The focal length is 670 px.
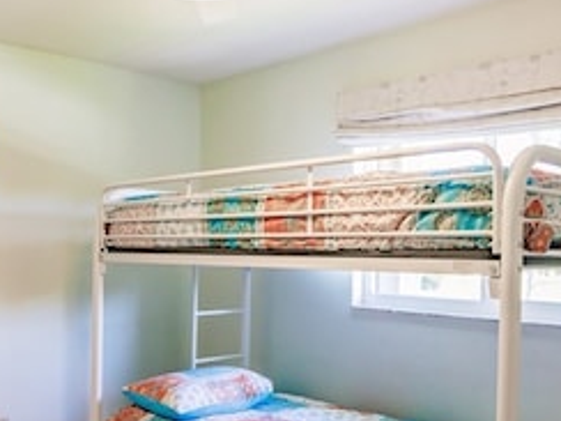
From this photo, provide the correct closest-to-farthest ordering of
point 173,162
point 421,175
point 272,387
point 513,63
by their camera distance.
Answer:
point 421,175
point 513,63
point 272,387
point 173,162

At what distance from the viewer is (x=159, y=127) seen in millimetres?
4026

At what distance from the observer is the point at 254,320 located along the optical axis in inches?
149

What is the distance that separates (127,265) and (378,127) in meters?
1.59

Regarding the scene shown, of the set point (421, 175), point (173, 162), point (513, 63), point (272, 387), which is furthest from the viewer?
point (173, 162)

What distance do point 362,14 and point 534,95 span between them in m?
0.81

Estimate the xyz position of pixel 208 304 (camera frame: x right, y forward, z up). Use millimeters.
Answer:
(-450, 3975, -575)

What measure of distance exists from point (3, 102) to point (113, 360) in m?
1.51

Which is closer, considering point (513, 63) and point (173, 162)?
point (513, 63)

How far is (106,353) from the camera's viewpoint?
3.63 meters

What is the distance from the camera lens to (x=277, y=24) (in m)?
3.15

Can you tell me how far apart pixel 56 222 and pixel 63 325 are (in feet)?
1.83

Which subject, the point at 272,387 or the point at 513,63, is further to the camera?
the point at 272,387

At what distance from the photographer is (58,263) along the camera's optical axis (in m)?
3.45

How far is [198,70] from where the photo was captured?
3.90 m

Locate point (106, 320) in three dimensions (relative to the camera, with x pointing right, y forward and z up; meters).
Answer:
(-0.99, 3.64, -0.63)

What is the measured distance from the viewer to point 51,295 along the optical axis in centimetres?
341

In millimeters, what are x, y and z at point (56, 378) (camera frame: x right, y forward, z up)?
(-1207, 3401, -901)

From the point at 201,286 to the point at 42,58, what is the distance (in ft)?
5.17

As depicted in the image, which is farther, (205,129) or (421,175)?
(205,129)

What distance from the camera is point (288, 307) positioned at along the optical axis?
360cm

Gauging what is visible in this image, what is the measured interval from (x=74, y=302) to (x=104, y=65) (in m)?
1.34

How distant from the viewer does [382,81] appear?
3286 millimetres
